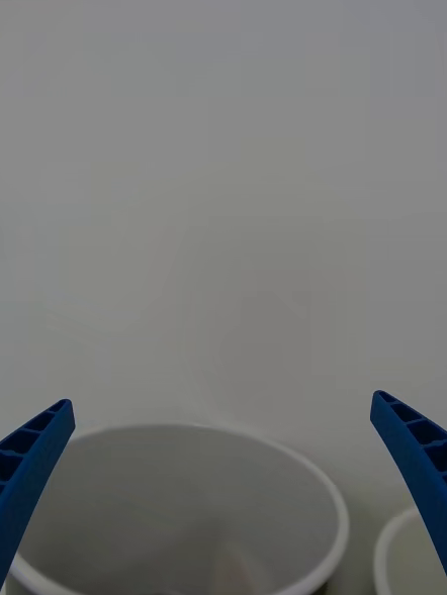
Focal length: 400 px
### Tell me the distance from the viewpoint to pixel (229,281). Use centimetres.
The camera is 34 cm from pixel (229,281).

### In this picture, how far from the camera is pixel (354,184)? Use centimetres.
Somewhere near 30 cm.

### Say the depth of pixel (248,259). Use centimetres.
That's 33 cm.

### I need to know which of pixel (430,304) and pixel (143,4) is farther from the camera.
Probably pixel (143,4).

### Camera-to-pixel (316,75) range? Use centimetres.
I'd say 30 cm.

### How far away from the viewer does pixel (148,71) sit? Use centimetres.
The camera is 37 cm from pixel (148,71).

